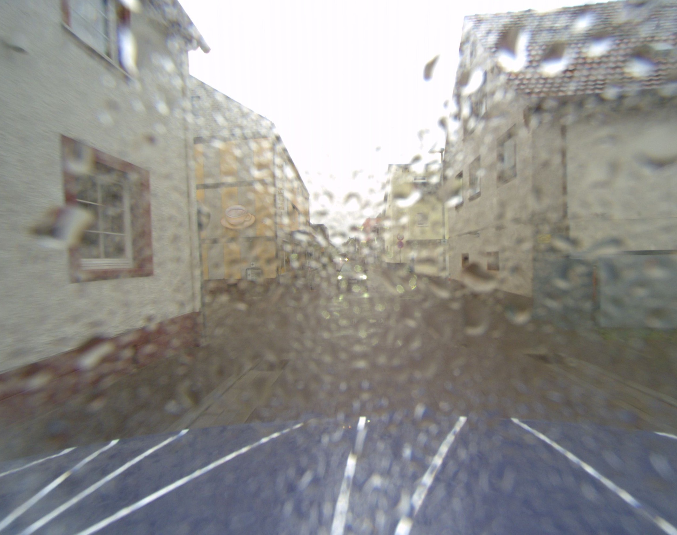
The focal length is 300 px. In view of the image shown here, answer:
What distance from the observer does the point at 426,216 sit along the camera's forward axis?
28237 millimetres

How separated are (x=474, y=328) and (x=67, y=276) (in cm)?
720

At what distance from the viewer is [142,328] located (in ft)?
15.3

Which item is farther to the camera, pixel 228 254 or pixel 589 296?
pixel 228 254

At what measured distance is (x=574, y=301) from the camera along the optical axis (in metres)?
5.40

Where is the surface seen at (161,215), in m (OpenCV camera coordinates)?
(-2.89, -0.85, 5.18)

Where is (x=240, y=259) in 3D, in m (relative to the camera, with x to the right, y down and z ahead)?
(-5.67, -0.48, 18.01)

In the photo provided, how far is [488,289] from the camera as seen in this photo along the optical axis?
9.24 meters

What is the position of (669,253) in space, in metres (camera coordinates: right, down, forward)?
(7.48, -0.32, 6.07)

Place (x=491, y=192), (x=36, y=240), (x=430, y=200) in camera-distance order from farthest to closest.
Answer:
(x=430, y=200) → (x=491, y=192) → (x=36, y=240)

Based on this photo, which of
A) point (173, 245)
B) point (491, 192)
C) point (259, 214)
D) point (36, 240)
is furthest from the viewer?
point (259, 214)

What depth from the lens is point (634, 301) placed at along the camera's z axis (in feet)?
16.9

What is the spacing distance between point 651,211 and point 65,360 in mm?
10606

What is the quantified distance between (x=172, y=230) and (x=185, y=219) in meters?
0.41

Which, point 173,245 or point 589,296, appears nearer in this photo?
point 173,245

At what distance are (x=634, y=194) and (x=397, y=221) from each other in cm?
2485

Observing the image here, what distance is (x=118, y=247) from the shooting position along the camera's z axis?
179 inches

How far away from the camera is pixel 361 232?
68363 mm

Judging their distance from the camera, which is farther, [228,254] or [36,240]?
[228,254]

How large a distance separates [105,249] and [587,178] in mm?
9467

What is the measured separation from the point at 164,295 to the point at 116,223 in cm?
130

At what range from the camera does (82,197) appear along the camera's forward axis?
4.04 meters

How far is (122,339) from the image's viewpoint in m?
4.27
